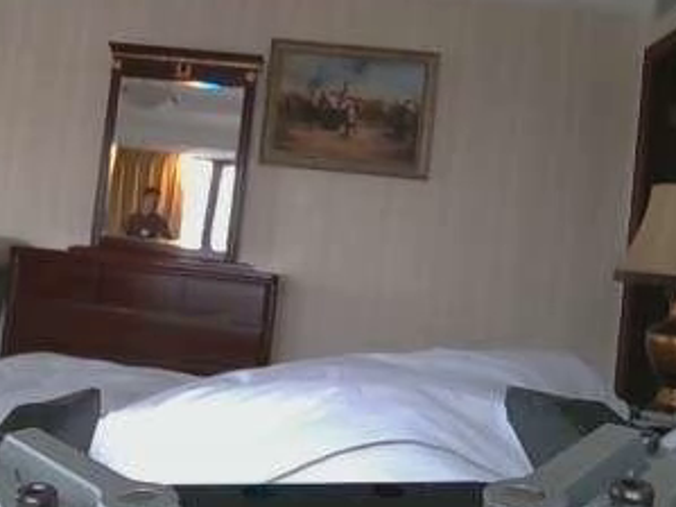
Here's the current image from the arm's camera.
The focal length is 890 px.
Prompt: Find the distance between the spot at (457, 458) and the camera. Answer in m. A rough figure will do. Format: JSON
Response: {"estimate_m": 0.7}

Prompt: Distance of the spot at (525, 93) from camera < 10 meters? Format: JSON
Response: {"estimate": true}

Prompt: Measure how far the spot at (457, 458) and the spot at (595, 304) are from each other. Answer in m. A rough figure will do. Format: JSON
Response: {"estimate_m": 3.5}

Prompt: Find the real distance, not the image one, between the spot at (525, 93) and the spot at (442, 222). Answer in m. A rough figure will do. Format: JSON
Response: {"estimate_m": 0.7}

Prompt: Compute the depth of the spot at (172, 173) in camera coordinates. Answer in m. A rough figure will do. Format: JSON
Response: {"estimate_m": 4.0}

